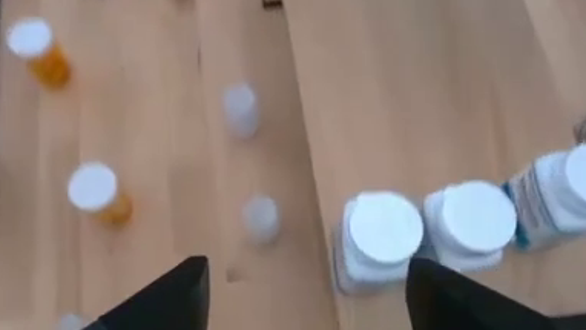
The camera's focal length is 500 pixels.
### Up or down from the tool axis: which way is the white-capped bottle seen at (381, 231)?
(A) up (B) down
(B) down

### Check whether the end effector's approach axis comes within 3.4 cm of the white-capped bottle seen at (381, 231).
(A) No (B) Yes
(A) No

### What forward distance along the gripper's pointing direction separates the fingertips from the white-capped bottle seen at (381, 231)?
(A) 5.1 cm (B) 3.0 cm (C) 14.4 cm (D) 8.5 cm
(C) 14.4 cm

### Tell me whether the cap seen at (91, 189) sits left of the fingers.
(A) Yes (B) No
(A) Yes

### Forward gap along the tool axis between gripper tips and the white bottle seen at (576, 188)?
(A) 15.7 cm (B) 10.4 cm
(A) 15.7 cm

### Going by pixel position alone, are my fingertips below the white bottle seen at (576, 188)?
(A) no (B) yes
(B) yes

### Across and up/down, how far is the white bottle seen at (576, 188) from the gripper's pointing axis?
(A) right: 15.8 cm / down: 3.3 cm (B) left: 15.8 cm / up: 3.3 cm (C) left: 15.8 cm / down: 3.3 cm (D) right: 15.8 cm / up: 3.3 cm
(A) right: 15.8 cm / down: 3.3 cm

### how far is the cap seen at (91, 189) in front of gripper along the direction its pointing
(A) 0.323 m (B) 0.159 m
(A) 0.323 m

